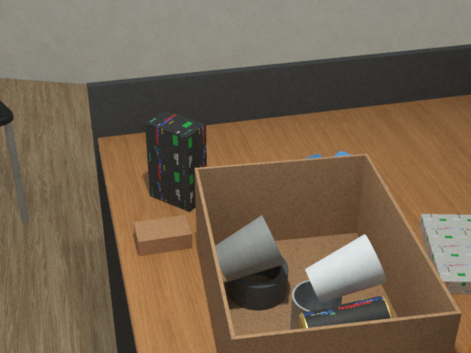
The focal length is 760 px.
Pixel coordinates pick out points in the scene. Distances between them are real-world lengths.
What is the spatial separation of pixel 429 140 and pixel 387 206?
0.52m

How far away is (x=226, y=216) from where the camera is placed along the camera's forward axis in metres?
1.32

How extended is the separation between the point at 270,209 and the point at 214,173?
0.430 ft

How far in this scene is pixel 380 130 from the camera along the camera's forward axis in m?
1.72

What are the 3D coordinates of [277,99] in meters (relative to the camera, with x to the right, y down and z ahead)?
(0.097, -0.177, 1.745)

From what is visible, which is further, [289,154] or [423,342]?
[289,154]

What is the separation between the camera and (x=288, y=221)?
135.3 cm

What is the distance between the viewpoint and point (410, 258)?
1.13m

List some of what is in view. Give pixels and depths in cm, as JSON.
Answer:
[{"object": "cup", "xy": [346, 271], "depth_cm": 108.1}]

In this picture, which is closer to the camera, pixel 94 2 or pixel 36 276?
pixel 36 276

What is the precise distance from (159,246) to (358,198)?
0.36 m

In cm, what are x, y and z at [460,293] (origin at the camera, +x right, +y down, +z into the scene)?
(37.3, 19.3, 125.7)

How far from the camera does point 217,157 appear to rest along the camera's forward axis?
1620mm

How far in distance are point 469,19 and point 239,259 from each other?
2.63 metres

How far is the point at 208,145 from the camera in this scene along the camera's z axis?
1.66 m

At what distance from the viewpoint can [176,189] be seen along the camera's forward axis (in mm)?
1440

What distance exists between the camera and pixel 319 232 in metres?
1.38

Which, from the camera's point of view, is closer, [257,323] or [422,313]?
[422,313]
